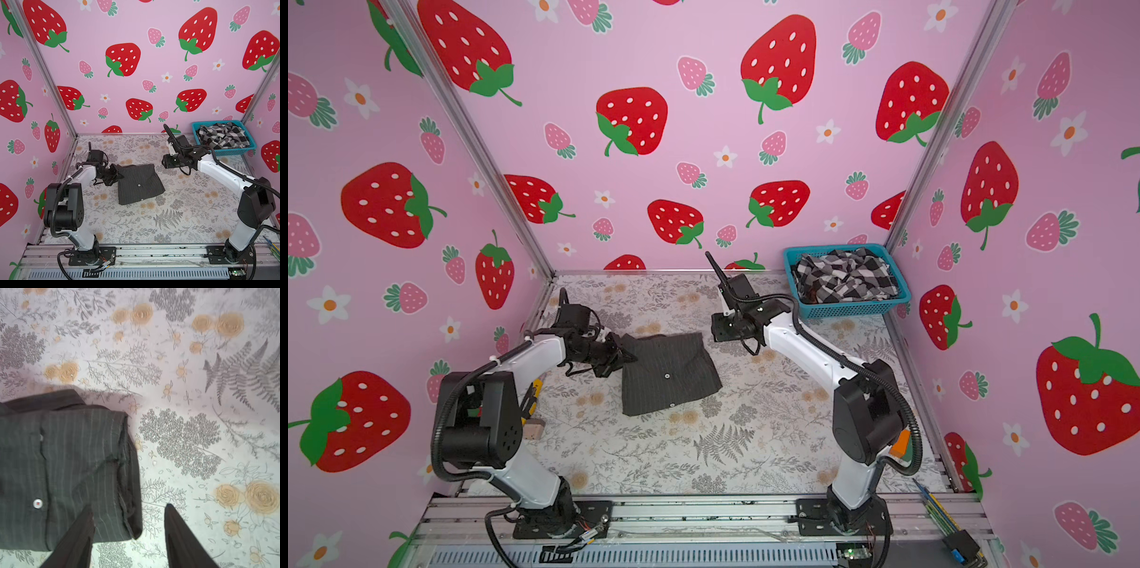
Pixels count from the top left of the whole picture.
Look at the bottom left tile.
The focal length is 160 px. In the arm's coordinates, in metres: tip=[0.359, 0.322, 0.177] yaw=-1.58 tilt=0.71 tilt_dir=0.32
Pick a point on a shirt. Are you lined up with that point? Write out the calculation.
Shirt: pixel (43, 469)
Where the gripper would land if lowered straight down: (154, 479)
Error right in the picture ≈ -0.152 m
Error up in the picture ≈ 0.015 m
Picture right, in the arm's axes = (cos(yaw), sin(yaw)) = (cos(-1.58), sin(-1.58)) = (-0.009, -1.000)
Picture up, in the arm's axes = (-sin(yaw), cos(yaw)) = (1.000, -0.009)
Move = error right · picture right + error up · picture up = -0.152 · (-0.009, -1.000) + 0.015 · (1.000, -0.009) = (0.016, 0.152) m
Target = tip + move = (0.359, 0.322) + (0.016, 0.152) = (0.375, 0.474) m
Length of the move = √(0.016² + 0.152²) = 0.153 m
Lined up (within 0.02 m)? 0.153 ≥ 0.02, so no
